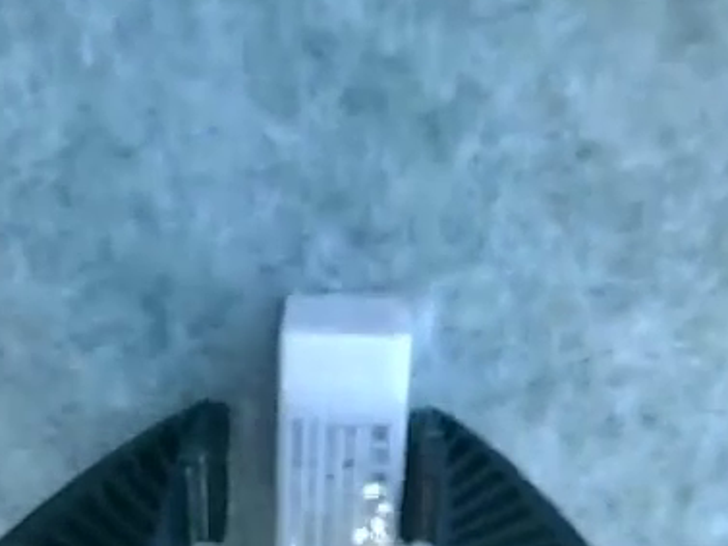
**Question:** the depth at the surface at (219, 72) in m? A rough figure will do. Answer in JSON.
**Answer:** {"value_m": 0.11}

**Question:** I'd like the distance from the camera to the surface at (447, 47). Report lengths in m. A rough figure will do. Answer in JSON.
**Answer:** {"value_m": 0.11}

**Question:** what is distance of the surface at (425, 76) to the camera
Report lengths in m. A rough figure will do. Answer in JSON.
**Answer:** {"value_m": 0.11}

**Question:** Give me the range from the camera to the surface at (85, 286). Report lengths in m. A rough figure will do. Answer in JSON.
**Answer:** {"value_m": 0.11}

**Question:** How far are the surface at (425, 76) and the surface at (132, 8) from each other in m? A rough figure will do. Answer in JSON.
**Answer:** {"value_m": 0.04}

